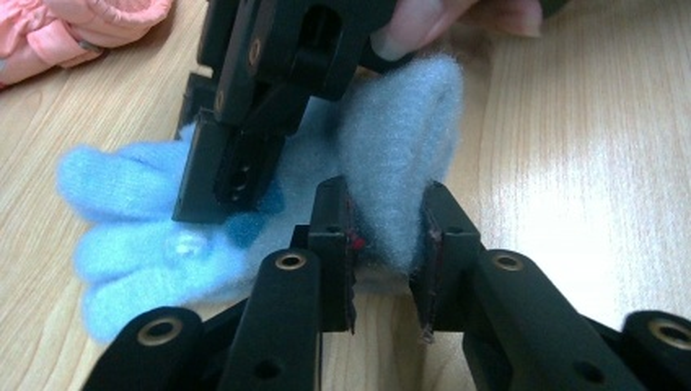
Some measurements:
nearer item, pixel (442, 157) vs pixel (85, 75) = pixel (442, 157)
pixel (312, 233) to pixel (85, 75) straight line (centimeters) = 19.4
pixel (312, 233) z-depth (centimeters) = 7.3
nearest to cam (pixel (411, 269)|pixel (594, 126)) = pixel (411, 269)
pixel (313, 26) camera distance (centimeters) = 7.2
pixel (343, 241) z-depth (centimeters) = 7.2
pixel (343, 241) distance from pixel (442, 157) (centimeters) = 4.3
